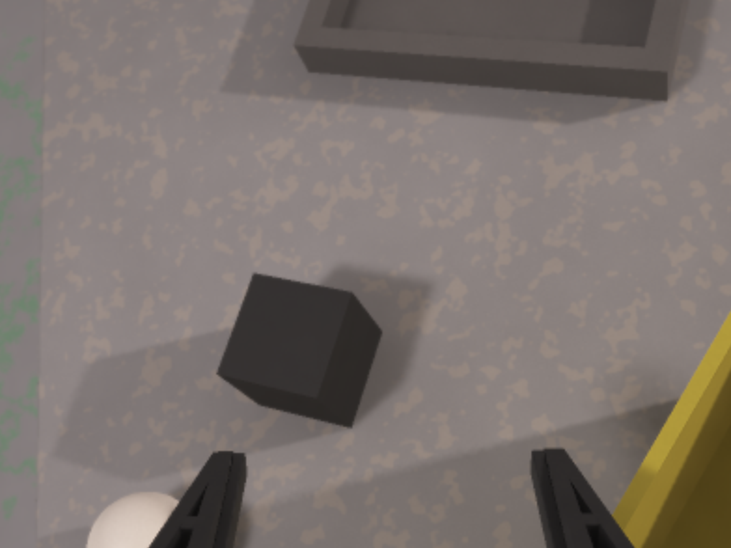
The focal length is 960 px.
What's the distance to the block at (301, 349) from the camera position? -> 9.7 inches
how far apart point (463, 379) and the block at (301, 349) -> 1.9 inches
Could you estimate how far point (28, 172) is from the camera? -> 49.8 inches
Is point (271, 118) at a shallower depth than point (441, 379)? -> no
Depth comparison between point (620, 399) and point (118, 137): which is farther? -> point (118, 137)
How far off is point (176, 388) from whoever took this picture? -> 11.3 inches
